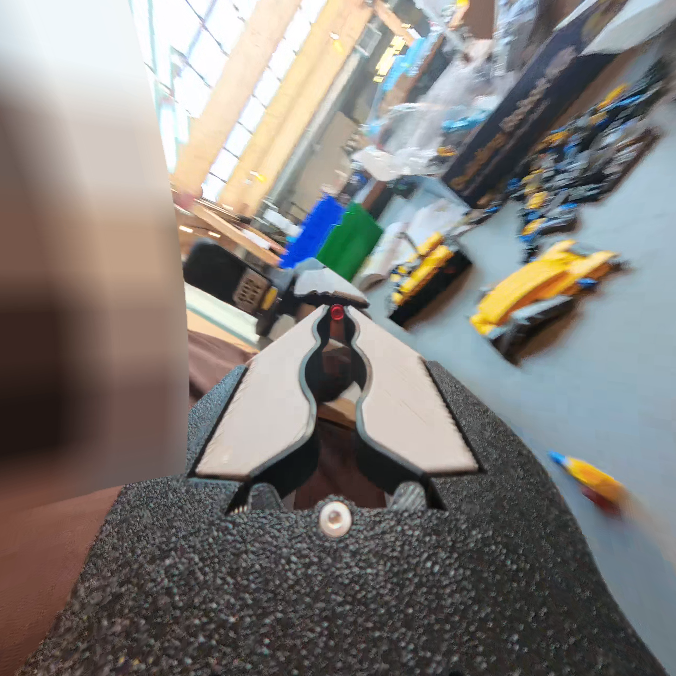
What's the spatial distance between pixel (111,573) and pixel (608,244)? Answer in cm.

25

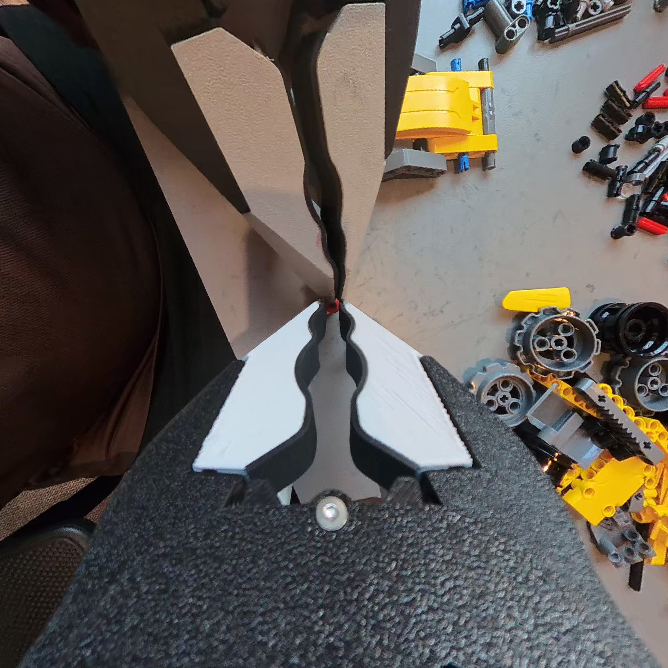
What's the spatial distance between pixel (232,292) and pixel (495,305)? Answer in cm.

15

